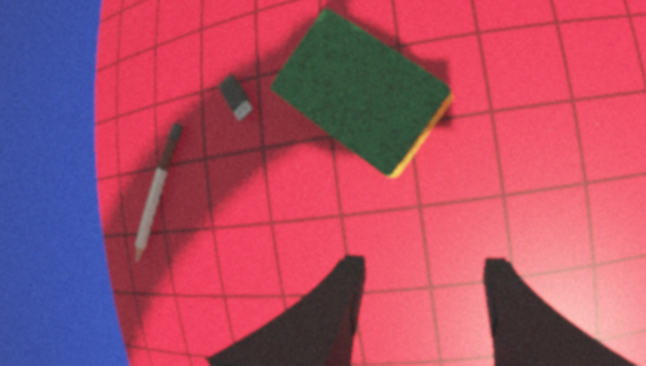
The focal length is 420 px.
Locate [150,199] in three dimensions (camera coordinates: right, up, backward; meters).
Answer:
(-0.151, -0.015, -0.345)

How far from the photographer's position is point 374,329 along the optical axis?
283 millimetres

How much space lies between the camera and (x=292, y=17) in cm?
30.4

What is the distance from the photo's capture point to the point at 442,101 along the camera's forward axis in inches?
9.32

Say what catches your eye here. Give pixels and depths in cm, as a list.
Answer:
- sponge (362,92): 25.5 cm
- plug (236,97): 30.9 cm
- pencil (157,187): 34.3 cm

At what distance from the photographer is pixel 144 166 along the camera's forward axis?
360mm

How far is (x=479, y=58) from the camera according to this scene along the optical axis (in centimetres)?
25.3

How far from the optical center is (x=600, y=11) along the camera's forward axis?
0.720 feet

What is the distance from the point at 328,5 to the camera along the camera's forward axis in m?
0.293

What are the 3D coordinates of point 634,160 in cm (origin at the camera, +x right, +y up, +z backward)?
(19.9, 1.2, -21.5)

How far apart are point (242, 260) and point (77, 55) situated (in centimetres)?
147.8

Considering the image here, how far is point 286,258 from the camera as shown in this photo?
307 mm
